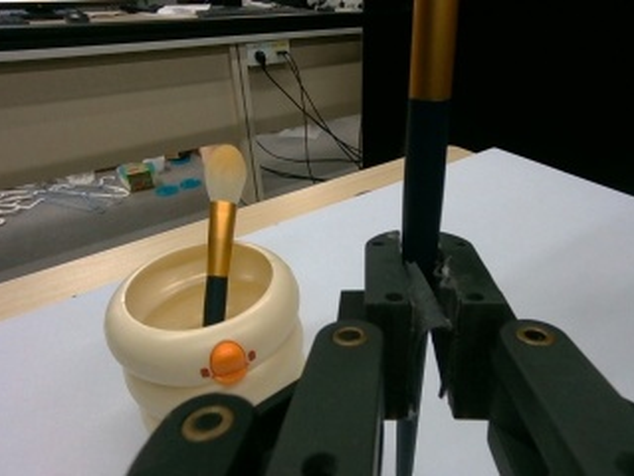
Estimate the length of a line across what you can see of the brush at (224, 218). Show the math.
Actual size ≈ 9.2 cm
Edges: (223, 145), (226, 298)
Apparent size = √((226 - 223)² + (298 - 145)²) = 153 px
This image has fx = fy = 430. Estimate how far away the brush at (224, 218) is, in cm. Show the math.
Distance from the camera = focal length × actual size / apparent size = 430 × 9.2 / 153 = 25.9 cm
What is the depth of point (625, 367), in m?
0.317
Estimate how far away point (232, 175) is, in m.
0.259
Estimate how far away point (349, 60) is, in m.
1.795
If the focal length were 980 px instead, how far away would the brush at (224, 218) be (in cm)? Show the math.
Distance from the camera = focal length × actual size / apparent size = 980 × 9.2 / 153 = 58.9 cm
